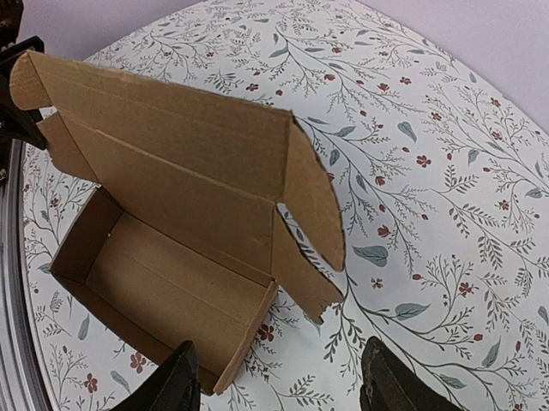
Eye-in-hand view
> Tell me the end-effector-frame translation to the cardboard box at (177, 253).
90mm to the left, 62mm down, 152mm forward
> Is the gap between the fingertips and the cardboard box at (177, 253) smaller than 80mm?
no
